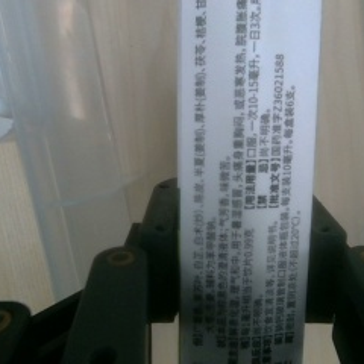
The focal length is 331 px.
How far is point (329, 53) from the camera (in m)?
0.203
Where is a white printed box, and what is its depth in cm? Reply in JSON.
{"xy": [246, 152], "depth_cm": 6.8}
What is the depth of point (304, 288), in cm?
7.4
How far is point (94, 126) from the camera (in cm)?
20.4
